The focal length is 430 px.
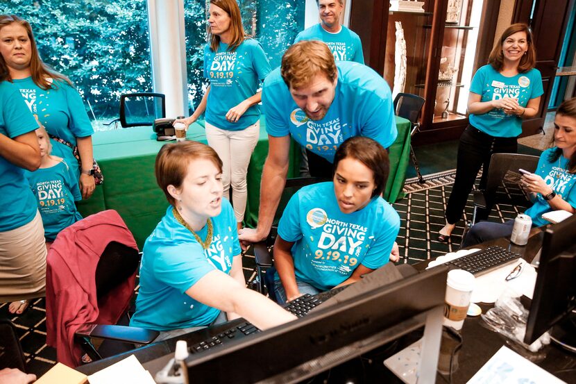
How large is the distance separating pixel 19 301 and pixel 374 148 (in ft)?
7.24

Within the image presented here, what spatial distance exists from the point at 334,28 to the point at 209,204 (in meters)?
2.27

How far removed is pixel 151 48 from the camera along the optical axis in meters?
4.09

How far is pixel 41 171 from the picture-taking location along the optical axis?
2.20 metres

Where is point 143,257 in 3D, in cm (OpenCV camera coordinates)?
(-49, 22, 146)

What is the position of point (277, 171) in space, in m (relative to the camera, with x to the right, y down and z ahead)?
(-0.05, -0.10, 2.06)

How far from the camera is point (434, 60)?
16.7 ft

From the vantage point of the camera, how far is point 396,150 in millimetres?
3715

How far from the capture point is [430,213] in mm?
3785

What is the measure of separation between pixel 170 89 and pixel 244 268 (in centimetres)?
215

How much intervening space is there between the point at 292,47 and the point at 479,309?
1144mm

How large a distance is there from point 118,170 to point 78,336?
4.95 ft

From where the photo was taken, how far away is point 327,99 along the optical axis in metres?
1.65

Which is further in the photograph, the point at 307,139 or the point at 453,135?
the point at 453,135

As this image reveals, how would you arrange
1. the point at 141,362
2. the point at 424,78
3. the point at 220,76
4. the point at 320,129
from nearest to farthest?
the point at 141,362, the point at 320,129, the point at 220,76, the point at 424,78

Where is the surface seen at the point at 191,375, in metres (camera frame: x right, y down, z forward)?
(-0.14, 0.27, 0.63)

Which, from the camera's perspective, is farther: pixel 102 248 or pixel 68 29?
pixel 68 29

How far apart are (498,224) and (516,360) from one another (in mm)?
1288

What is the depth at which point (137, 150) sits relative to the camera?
2807mm

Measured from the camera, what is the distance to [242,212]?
3193mm

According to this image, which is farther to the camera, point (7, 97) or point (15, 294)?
point (15, 294)

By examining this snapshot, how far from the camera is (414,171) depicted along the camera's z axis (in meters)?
4.76

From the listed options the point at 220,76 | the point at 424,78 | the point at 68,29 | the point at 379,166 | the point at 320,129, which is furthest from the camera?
the point at 424,78
